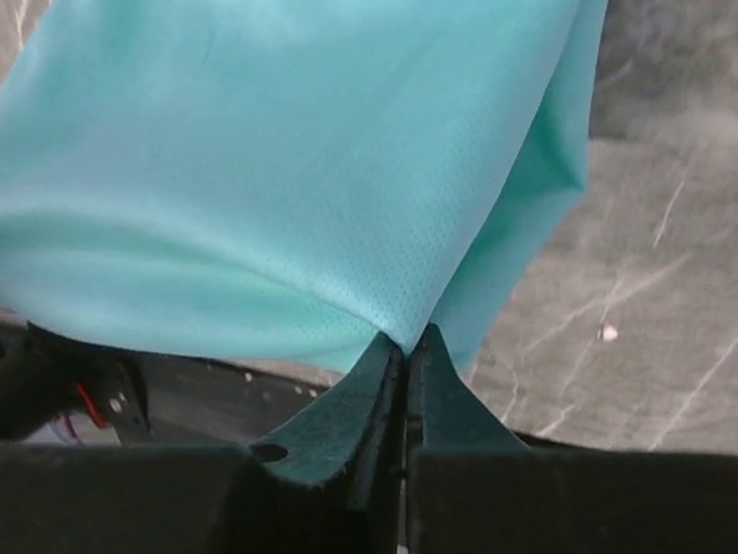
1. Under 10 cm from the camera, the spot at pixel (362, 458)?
yep
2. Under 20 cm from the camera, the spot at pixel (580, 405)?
nope
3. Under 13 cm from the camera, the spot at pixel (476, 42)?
nope
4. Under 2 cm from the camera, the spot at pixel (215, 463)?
nope
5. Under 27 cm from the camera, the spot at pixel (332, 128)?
yep
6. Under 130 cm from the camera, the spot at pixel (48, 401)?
yep
